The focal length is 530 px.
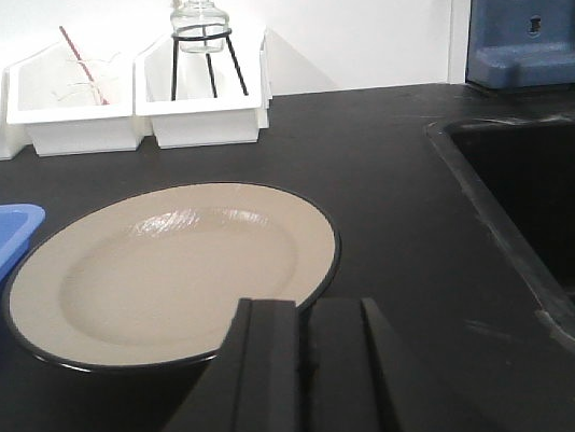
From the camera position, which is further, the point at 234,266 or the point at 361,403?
the point at 234,266

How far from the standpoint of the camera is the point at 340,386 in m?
0.090

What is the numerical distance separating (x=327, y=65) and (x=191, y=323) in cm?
59.6

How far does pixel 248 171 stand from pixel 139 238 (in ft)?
0.665

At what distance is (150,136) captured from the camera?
732 millimetres

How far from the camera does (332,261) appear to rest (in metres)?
0.349

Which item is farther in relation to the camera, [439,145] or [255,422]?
[439,145]

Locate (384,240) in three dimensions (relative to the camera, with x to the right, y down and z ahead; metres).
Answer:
(0.083, 0.021, 0.453)

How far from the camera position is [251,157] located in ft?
2.106

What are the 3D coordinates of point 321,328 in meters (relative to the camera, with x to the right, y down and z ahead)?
(0.007, 0.022, 0.105)

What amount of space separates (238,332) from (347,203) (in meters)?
0.423

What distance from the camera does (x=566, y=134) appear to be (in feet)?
2.176

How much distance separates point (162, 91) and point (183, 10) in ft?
0.364

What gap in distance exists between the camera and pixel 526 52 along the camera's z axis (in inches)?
30.23

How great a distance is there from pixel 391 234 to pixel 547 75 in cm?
42.8

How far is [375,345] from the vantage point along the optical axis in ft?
0.323

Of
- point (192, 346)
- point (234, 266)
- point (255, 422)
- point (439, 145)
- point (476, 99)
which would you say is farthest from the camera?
point (476, 99)

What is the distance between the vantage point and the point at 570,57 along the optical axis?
727 millimetres

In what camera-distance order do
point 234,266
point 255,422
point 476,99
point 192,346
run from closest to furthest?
point 255,422
point 192,346
point 234,266
point 476,99

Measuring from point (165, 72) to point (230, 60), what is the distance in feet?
0.305

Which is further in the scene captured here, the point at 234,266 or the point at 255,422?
the point at 234,266

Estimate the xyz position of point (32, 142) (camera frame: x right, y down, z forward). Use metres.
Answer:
(-0.320, -0.093, 0.687)

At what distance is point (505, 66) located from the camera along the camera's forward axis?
28.35 inches
